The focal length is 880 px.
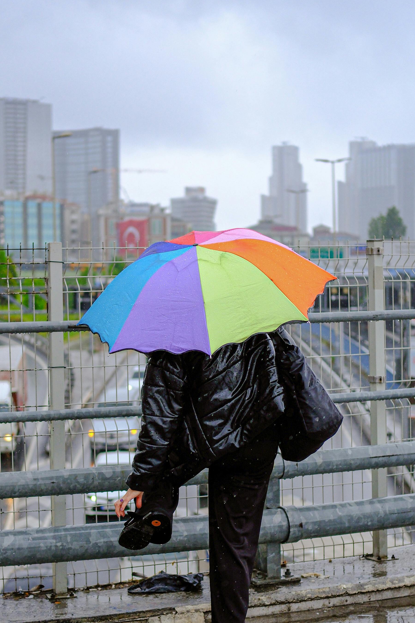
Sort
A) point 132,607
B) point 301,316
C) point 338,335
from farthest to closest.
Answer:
point 338,335
point 132,607
point 301,316

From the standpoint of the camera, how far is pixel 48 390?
4808 mm

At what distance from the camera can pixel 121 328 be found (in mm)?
3338

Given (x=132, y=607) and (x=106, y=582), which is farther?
(x=106, y=582)

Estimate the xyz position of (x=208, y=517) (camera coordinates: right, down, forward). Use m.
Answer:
(0.01, 0.93, 3.91)

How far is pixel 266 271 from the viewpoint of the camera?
3452 mm

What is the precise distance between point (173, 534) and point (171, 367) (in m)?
1.47

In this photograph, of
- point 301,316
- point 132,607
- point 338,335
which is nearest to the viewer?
point 301,316

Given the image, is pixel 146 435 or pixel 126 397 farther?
pixel 126 397

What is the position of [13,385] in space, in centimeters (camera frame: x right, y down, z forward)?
(-111, 42, 498)

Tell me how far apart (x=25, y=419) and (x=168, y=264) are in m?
1.30

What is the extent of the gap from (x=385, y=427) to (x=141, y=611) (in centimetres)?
191

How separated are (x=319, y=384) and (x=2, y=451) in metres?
2.25

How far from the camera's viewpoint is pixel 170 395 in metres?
3.43

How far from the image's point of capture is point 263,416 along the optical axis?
350 cm

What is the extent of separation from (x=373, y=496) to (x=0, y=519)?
2.33 metres

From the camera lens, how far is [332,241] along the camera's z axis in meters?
5.86

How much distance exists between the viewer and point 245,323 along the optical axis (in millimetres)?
3251

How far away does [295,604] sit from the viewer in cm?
462

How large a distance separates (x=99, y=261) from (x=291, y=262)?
1.79m

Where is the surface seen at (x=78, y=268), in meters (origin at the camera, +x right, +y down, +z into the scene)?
(-0.75, -0.25, 5.09)

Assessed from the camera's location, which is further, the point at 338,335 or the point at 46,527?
the point at 338,335

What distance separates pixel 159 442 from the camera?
3.41 metres
